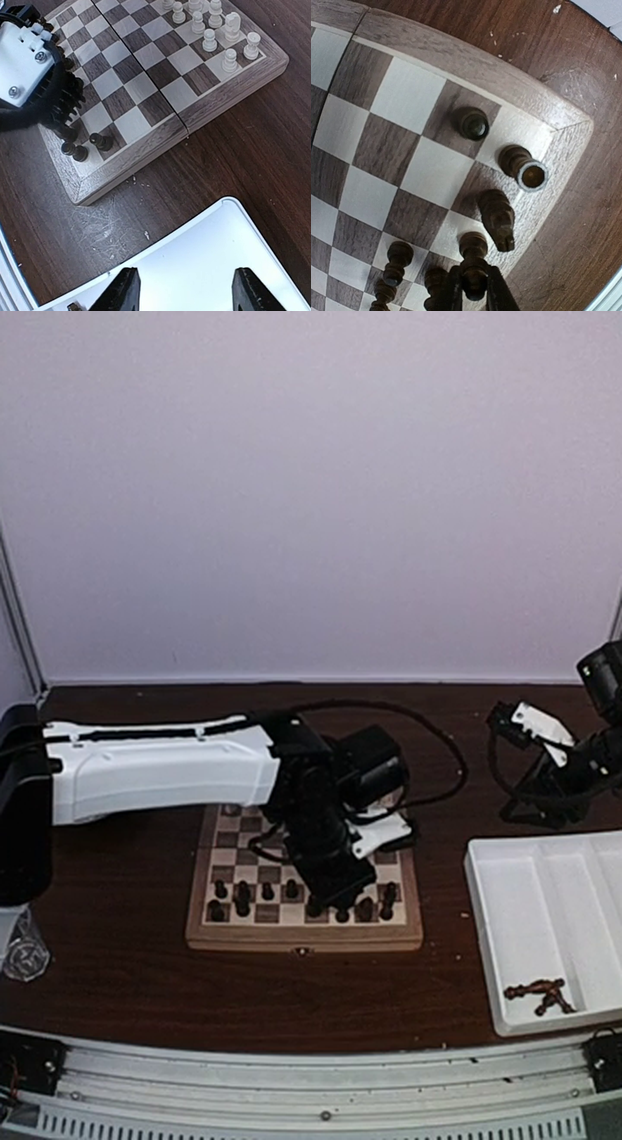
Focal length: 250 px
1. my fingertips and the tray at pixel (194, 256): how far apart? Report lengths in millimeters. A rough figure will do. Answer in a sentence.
Right now, the tray at pixel (194, 256) is 154 mm from the gripper tips.
